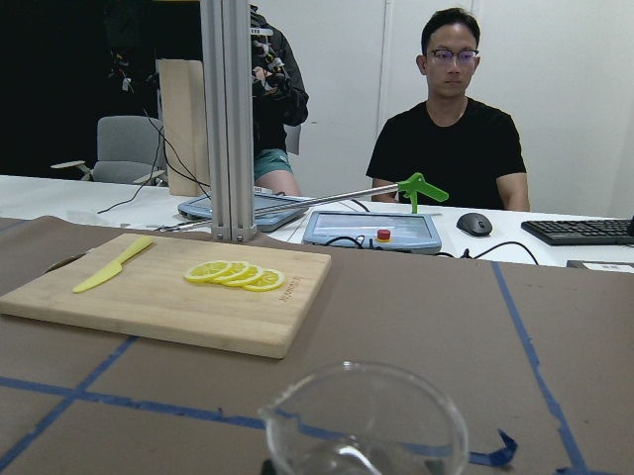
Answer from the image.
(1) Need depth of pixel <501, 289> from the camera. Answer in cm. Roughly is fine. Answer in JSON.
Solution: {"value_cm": 59}
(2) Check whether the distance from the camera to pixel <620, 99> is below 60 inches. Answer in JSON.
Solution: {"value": false}
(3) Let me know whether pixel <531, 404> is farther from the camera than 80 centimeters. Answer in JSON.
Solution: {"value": false}
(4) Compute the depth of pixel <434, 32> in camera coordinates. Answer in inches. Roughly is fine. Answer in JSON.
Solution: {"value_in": 57}
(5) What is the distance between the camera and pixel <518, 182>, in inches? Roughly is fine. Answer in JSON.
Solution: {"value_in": 57}
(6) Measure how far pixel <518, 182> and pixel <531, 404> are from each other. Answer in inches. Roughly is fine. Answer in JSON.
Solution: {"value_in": 47}
